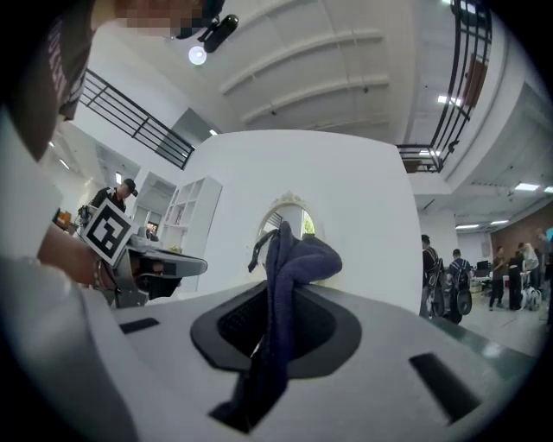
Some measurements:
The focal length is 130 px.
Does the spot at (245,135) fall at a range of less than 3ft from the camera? No.
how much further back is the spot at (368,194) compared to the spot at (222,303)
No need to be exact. I'd say 2ft.
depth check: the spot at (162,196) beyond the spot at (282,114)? No.
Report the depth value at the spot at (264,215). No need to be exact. Roughly 3ft.
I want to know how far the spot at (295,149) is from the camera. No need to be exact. Maybe 4ft.
